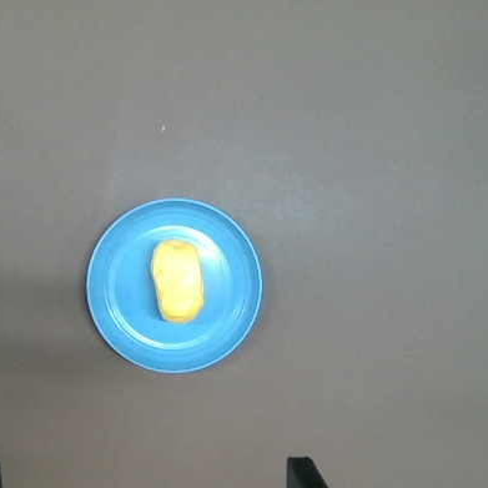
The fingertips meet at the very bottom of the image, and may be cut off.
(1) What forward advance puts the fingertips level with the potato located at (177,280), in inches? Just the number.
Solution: 14.0
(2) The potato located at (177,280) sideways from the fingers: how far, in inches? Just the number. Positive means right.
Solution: 0.6
